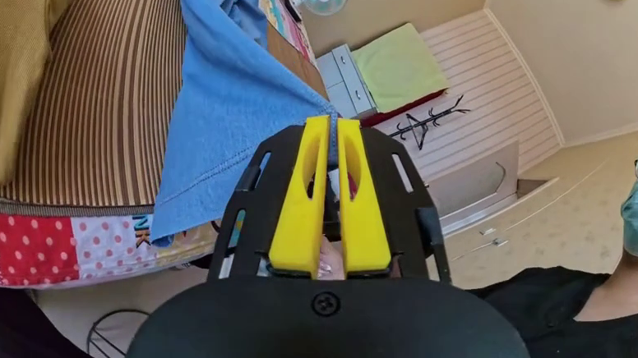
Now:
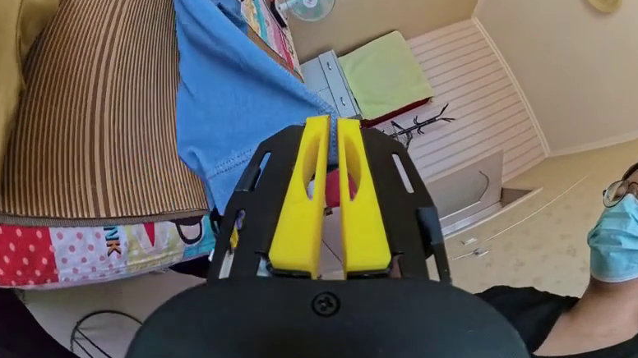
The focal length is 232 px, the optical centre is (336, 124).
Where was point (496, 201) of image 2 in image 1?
[512, 192]
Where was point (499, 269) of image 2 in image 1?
[519, 258]
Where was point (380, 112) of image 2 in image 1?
[395, 105]
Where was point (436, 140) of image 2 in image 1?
[451, 132]
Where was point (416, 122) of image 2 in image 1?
[431, 114]
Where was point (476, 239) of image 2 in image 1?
[495, 229]
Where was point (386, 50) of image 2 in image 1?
[400, 43]
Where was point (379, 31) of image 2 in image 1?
[392, 24]
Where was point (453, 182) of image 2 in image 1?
[470, 173]
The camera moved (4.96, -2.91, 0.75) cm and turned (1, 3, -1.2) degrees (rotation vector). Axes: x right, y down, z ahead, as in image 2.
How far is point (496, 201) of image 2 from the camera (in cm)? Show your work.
Same point in image 1: (512, 192)
Lens distortion: too large to triangulate
Depth ≈ 298.2 cm
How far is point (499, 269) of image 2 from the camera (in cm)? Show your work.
Same point in image 1: (519, 258)
Lens distortion: too large to triangulate
Depth ≈ 111.6 cm
